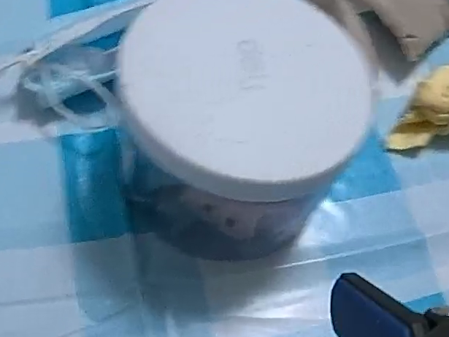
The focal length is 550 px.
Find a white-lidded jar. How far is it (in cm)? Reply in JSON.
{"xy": [243, 104], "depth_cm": 18.3}
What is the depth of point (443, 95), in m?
0.251
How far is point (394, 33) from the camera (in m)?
0.279
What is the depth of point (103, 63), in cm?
25.8
